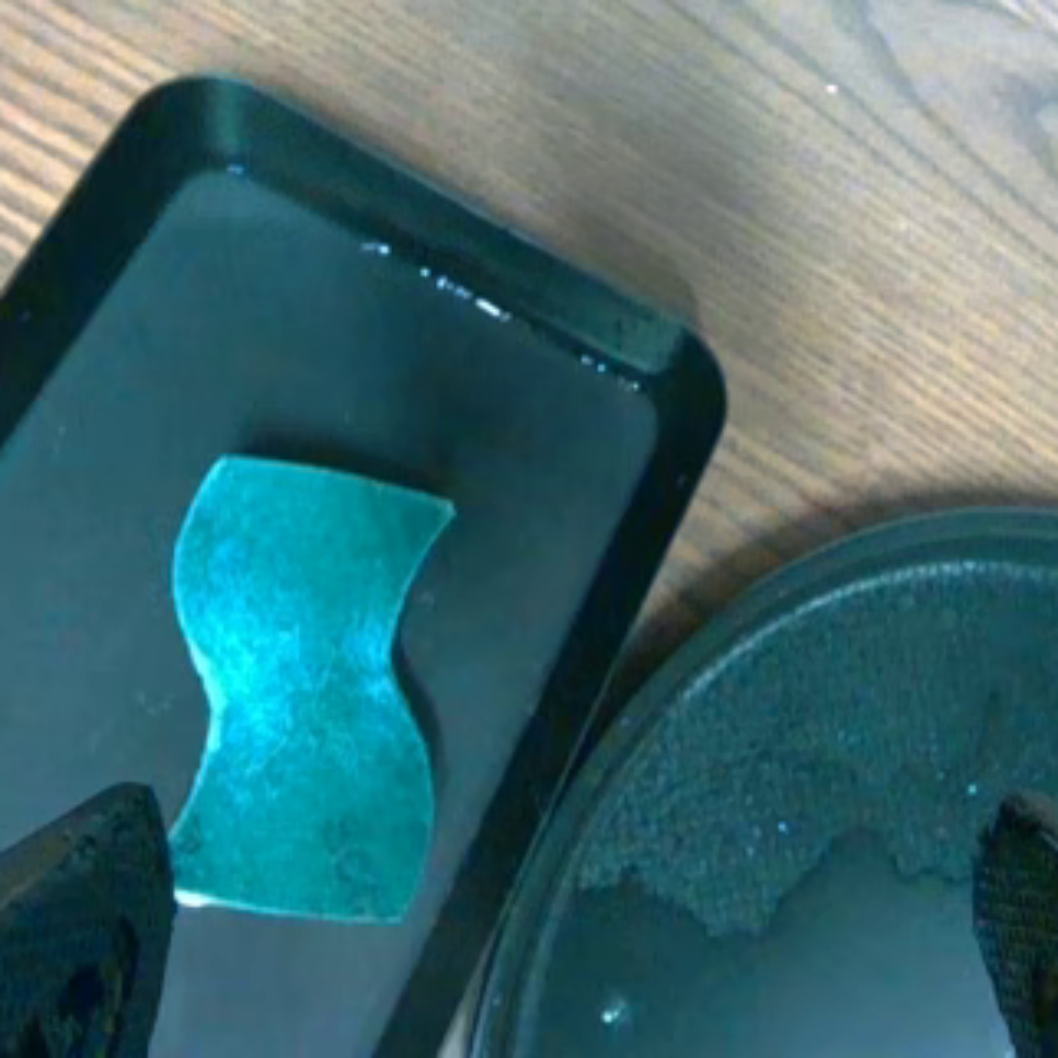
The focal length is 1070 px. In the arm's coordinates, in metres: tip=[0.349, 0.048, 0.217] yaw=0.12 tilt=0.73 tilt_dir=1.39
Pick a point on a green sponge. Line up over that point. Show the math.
Green sponge: at (300, 829)
Spot straight below the gripper: (376, 765)
Offset right in the picture ≈ -0.018 m
Offset up in the picture ≈ -0.016 m
Picture right, in the arm's axes = (cos(yaw), sin(yaw)) = (cos(0.12), sin(0.12)) = (0.993, 0.120)
Picture up, in the arm's axes = (-sin(yaw), cos(yaw)) = (-0.120, 0.993)
Move = offset right × picture right + offset up × picture up = -0.018 × (0.993, 0.120) + (-0.016) × (-0.120, 0.993) = (-0.016, -0.018) m
New position = tip + move = (0.349, 0.048) + (-0.016, -0.018) = (0.333, 0.030) m
Distance to move = √((-0.016)² + (-0.018)²) = 0.024 m
Lined up to begin with (within 0.02 m)? 0.024 ≥ 0.02, so no
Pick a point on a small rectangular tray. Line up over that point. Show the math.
Small rectangular tray: at (264, 303)
Spot straight below the gripper: (376, 765)
Offset right in the picture ≈ -0.038 m
Offset up in the picture ≈ 0.136 m
Picture right, in the arm's axes = (cos(yaw), sin(yaw)) = (cos(0.12), sin(0.12)) = (0.993, 0.120)
Picture up, in the arm's axes = (-sin(yaw), cos(yaw)) = (-0.120, 0.993)
Move = offset right × picture right + offset up × picture up = -0.038 × (0.993, 0.120) + 0.136 × (-0.120, 0.993) = (-0.054, 0.130) m
New position = tip + move = (0.349, 0.048) + (-0.054, 0.130) = (0.295, 0.178) m
Distance to move = √((-0.054)² + 0.130²) = 0.141 m
Lined up to begin with (within 0.02 m)? 0.141 ≥ 0.02, so no
